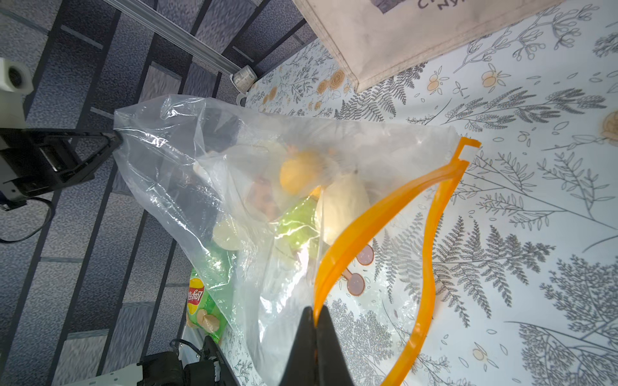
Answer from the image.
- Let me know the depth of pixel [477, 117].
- It's 8.8 in away.
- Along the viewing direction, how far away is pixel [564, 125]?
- Looks like 6.9 in.
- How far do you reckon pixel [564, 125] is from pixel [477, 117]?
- approx 2.5 in
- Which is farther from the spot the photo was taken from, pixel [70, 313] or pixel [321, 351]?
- Farther: pixel [70, 313]
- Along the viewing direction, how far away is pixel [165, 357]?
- 16.8 in, roughly.
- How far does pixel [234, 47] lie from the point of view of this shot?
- Roughly 26.2 in from the viewpoint.
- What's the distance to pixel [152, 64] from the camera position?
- Depth: 24.4 in.
